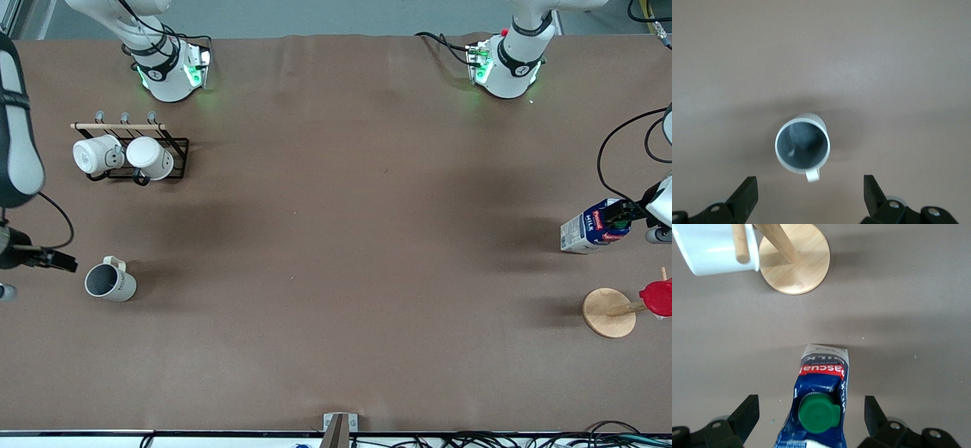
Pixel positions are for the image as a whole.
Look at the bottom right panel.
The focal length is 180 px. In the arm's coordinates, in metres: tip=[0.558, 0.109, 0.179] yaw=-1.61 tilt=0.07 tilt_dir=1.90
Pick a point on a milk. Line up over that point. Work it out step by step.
Milk: pixel (818, 408)
Going straight down, the gripper lands at: (811, 406)
Gap right in the picture ≈ 0.009 m
Gap up in the picture ≈ 0.005 m
Picture right, in the arm's axes = (cos(yaw), sin(yaw)) = (cos(-1.61), sin(-1.61)) = (-0.039, -0.999)
Picture up, in the arm's axes = (-sin(yaw), cos(yaw)) = (0.999, -0.039)
Move = gap right × picture right + gap up × picture up = 0.009 × (-0.039, -0.999) + 0.005 × (0.999, -0.039) = (0.005, -0.009) m
Goal = tip + move = (0.558, 0.109) + (0.005, -0.009) = (0.563, 0.100) m
Distance to move = √(0.005² + (-0.009)²) = 0.010 m
Already lined up (within 0.02 m)? 0.010 < 0.02, so yes
